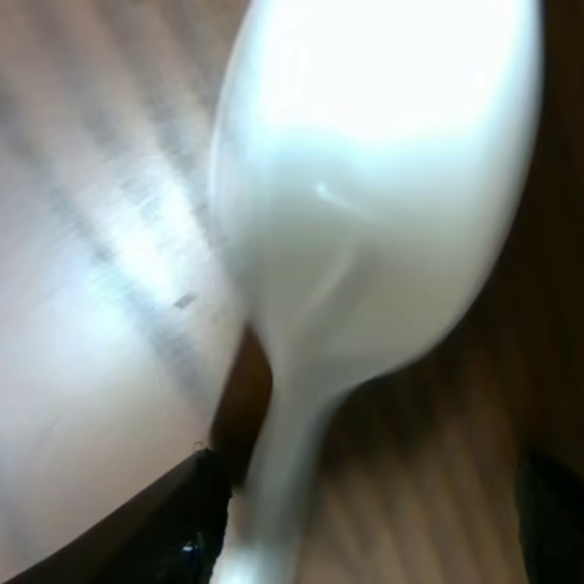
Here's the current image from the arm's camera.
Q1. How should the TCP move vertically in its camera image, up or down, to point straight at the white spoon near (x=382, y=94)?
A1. Up.

